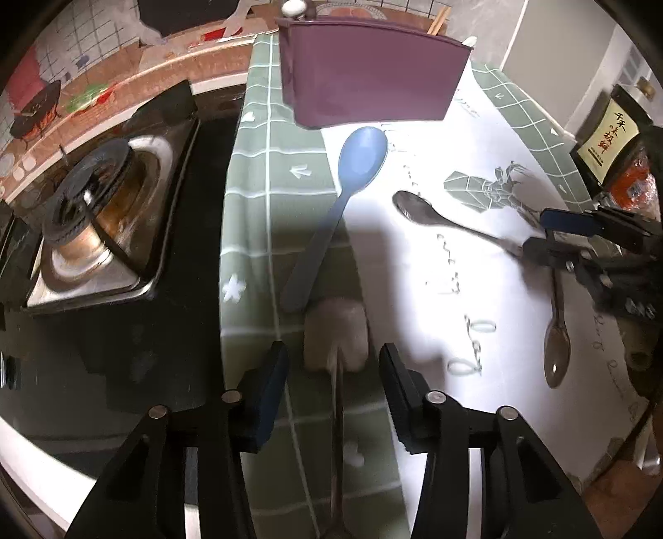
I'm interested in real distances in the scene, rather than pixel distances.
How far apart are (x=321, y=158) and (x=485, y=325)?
173mm

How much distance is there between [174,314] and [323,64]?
0.207 m

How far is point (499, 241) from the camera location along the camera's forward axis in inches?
6.68

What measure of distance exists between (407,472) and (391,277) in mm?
114

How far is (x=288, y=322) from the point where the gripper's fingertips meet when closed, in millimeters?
26

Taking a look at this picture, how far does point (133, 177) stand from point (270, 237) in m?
0.139

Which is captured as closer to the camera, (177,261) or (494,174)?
(177,261)

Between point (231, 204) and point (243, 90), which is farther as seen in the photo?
point (243, 90)

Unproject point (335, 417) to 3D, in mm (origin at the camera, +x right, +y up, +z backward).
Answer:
(1, -68, -113)

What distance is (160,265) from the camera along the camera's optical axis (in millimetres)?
134

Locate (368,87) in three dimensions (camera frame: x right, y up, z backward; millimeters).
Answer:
(32, 171, -177)

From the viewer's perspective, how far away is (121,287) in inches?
4.89

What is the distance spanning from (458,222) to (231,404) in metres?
0.183

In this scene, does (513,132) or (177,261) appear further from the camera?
(513,132)

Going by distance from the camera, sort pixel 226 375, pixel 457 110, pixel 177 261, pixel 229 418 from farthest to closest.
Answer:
pixel 457 110 → pixel 177 261 → pixel 226 375 → pixel 229 418

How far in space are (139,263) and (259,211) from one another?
8.8 cm

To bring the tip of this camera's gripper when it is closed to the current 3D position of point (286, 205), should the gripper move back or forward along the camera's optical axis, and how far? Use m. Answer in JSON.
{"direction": "forward", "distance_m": 0.032}

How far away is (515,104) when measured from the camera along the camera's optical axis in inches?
10.16

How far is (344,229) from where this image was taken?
0.161 meters

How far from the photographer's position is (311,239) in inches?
6.10

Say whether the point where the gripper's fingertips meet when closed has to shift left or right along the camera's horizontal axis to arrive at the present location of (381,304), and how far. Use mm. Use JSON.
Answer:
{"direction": "right", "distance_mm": 28}

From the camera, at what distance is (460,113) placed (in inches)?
10.18

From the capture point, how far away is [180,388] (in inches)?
4.31

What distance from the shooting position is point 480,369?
129 mm

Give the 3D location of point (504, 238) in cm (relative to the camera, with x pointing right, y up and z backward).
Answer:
(14.0, 3.4, -17.1)

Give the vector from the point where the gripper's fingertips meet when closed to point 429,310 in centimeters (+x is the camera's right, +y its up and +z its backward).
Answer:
(5.7, 1.7, -1.2)

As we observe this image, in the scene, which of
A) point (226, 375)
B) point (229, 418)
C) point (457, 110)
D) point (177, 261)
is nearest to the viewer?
point (229, 418)
